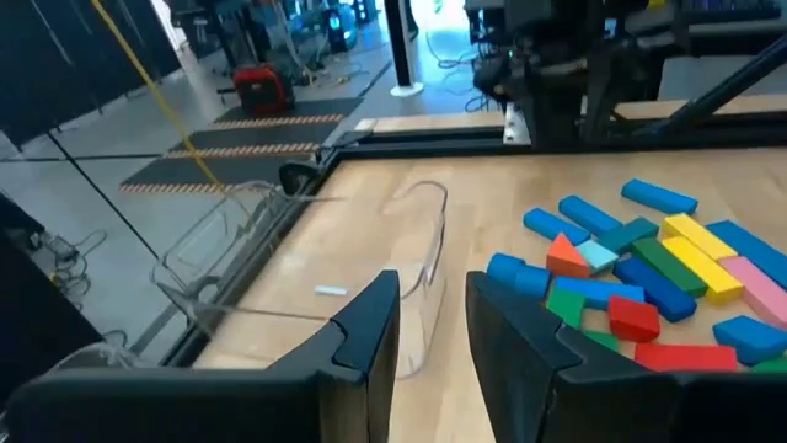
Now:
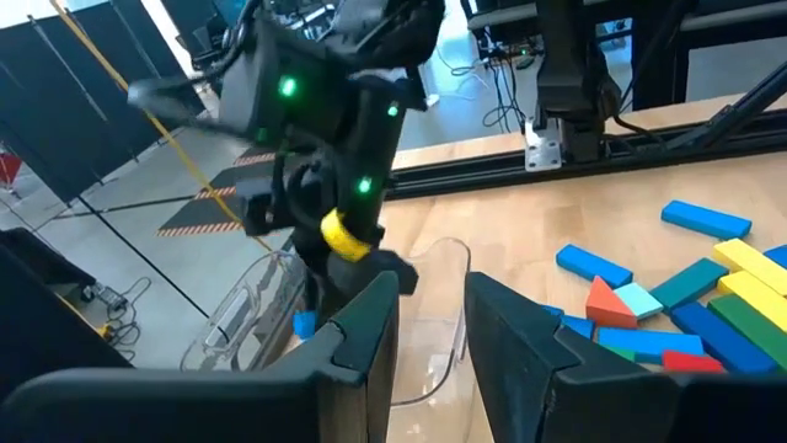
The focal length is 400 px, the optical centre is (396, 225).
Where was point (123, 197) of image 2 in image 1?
[82, 148]
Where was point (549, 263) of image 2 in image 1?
[516, 223]
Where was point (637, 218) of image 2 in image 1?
[599, 192]
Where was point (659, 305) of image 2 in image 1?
[612, 260]
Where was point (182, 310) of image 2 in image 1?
[139, 267]
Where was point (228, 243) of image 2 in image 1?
[197, 204]
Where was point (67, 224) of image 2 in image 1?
[16, 168]
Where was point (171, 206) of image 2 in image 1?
[135, 162]
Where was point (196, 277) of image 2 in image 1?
[156, 236]
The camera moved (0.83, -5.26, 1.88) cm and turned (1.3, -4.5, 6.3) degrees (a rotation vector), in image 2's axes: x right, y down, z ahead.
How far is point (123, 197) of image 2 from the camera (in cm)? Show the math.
Same point in image 1: (82, 148)
Lens distortion: small
Corrected for the turn = (82, 148) rotated by (-1.3, 4.5, -6.3) degrees = (125, 193)
Parallax in y = 193 - 197 = -4 px, too small to triangulate
Depth ~ 420.8 cm
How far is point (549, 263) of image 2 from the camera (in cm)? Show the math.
Same point in image 1: (516, 223)
Lens distortion: small
Corrected for the turn = (516, 223) rotated by (-1.3, 4.5, -6.3) degrees = (551, 217)
Parallax in y = 217 - 263 = -46 px
Pixels from centre = 217 - 225 = -8 px
Depth = (focal length * move down - pixels from centre * move ahead) / parallax = (400 * (-5.26) - (-8) * 1.88) / (-46) = (-2104 - (-15.04)) / (-46) = -2088.96 / (-46) = 45.4 cm
